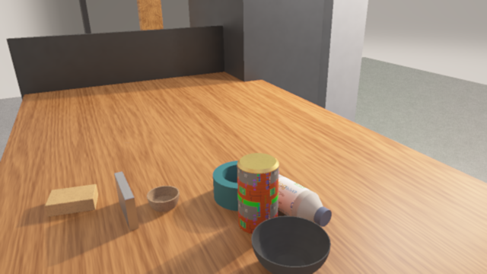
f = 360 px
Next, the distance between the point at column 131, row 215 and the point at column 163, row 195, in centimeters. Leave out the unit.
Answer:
10
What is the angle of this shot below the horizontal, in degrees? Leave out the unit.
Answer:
23
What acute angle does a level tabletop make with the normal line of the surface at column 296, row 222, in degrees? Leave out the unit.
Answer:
11
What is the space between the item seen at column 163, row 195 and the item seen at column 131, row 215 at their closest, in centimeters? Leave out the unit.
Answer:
3
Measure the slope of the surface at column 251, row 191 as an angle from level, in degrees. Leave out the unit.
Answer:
90
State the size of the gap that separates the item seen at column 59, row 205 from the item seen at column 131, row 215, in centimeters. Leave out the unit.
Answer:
4
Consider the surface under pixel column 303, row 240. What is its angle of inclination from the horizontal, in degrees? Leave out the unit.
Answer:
51
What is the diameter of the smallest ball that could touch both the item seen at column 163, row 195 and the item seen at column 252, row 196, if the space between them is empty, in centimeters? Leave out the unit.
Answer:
12
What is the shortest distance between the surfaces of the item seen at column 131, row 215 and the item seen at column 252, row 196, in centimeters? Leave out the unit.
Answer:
17
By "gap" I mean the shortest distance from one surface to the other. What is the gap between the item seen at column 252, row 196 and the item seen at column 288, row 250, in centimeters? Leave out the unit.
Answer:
2
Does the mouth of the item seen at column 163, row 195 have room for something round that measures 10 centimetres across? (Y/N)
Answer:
N
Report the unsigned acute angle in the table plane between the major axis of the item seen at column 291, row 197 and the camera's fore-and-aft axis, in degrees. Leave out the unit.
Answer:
39
